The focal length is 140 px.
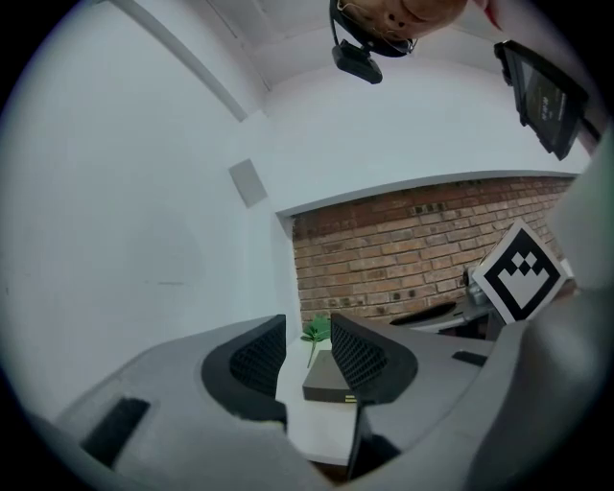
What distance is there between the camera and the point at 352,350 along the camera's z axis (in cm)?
7.2

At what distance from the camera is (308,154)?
73.9 centimetres

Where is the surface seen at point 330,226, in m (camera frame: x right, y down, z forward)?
(0.133, -0.103, 0.799)

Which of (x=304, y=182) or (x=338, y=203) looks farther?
(x=338, y=203)

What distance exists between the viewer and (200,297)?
0.41m

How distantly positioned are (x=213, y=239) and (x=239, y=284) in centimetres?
22.4

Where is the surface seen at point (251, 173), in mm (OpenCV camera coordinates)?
(-273, -358, 648)

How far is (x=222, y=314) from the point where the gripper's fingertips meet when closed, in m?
0.53

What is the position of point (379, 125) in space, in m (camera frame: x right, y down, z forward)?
(0.409, -0.679, 0.623)

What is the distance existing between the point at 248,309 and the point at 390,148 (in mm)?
1048

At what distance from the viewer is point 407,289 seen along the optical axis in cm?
60.6

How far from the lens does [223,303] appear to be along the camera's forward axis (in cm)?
49.2

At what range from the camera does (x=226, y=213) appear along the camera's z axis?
60.8 cm

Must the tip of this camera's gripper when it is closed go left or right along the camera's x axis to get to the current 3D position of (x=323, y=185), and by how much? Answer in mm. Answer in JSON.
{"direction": "right", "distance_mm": 76}

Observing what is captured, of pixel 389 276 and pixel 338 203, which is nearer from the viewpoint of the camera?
pixel 389 276

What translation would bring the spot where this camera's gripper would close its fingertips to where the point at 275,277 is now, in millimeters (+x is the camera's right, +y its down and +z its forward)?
(-151, 96, 536)

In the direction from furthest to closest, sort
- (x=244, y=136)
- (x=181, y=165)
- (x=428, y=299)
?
(x=244, y=136)
(x=428, y=299)
(x=181, y=165)

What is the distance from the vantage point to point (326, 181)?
680mm

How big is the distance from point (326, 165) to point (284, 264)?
1.844 feet

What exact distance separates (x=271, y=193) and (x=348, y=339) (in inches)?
31.28

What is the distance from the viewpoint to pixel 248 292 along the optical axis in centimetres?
63.4

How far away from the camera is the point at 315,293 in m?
0.76

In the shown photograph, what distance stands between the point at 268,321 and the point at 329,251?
2.308 ft

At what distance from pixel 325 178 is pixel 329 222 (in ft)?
0.80

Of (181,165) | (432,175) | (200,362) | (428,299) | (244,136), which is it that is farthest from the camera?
(244,136)

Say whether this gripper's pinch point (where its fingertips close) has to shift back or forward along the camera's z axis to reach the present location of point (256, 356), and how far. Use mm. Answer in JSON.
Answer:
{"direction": "back", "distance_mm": 46}

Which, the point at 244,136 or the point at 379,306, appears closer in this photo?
the point at 379,306
